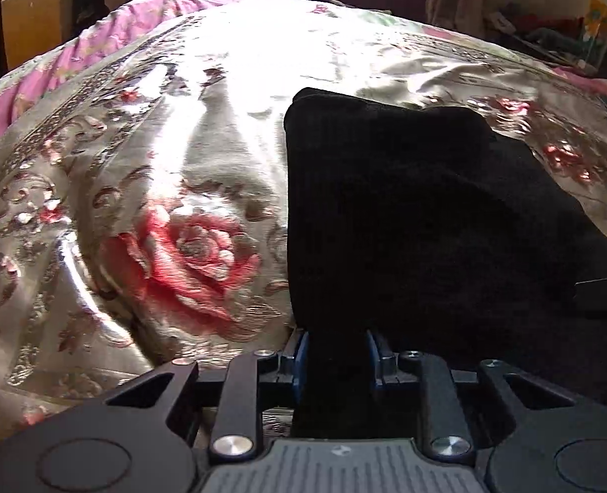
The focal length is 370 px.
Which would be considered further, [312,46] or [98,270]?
[312,46]

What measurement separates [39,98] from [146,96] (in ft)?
0.549

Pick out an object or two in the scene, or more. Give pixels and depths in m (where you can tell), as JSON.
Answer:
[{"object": "floral bedspread", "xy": [178, 182], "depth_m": 0.245}, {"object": "black pants", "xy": [417, 222]}, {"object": "wooden desk", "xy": [14, 23]}]

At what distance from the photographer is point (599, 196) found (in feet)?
1.085

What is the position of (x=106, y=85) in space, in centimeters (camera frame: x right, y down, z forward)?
(-24.4, -19.4, 37.6)

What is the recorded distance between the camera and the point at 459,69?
587 mm

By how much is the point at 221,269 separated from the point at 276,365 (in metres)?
0.110

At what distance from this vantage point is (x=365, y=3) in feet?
5.648

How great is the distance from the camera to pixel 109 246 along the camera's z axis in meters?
0.201

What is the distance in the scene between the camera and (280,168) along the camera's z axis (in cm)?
26.4

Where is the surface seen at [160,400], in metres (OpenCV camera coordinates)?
(-0.033, 0.034, 0.074)

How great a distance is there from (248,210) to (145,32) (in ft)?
2.103

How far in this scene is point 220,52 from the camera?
0.467 meters

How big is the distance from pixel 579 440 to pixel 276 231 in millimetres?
194

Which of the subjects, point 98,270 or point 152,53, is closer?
point 98,270

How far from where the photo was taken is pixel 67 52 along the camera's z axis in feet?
1.617

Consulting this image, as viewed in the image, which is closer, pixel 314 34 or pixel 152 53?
pixel 152 53

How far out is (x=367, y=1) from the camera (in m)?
1.716
